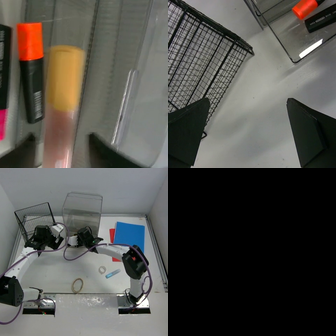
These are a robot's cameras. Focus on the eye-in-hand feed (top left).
Prompt: how far sideways is the orange-capped highlighter near (31, 71) from the tool tip
A rough figure will do.
Response: left by 29 mm

Prompt: How far is the yellow-capped tube near (60, 119) from where the fingertips are? A rough figure will do.
Response: roughly 19 mm

